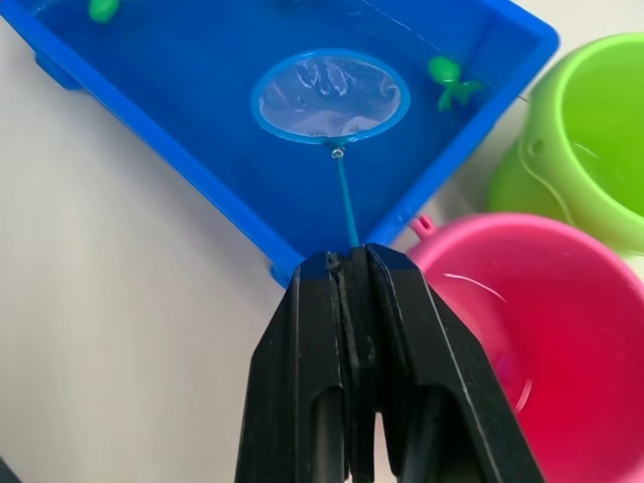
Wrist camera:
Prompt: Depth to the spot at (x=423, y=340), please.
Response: About 2.4 in from the camera.

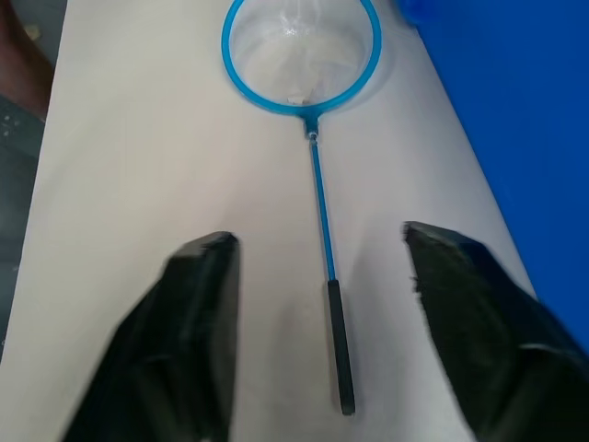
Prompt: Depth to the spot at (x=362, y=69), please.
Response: About 7.1 in from the camera.

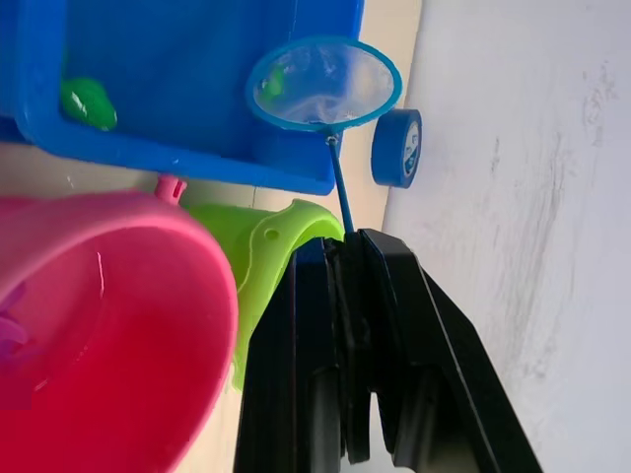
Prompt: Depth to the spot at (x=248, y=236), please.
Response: About 8.0 in from the camera.

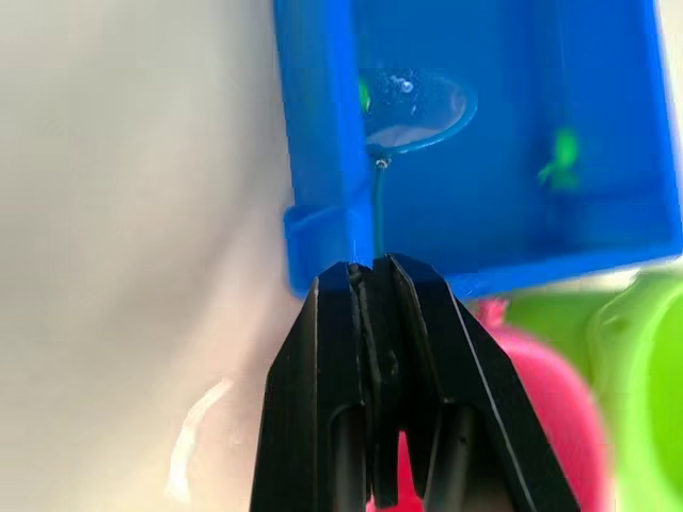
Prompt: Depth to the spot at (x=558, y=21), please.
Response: About 10.0 in from the camera.

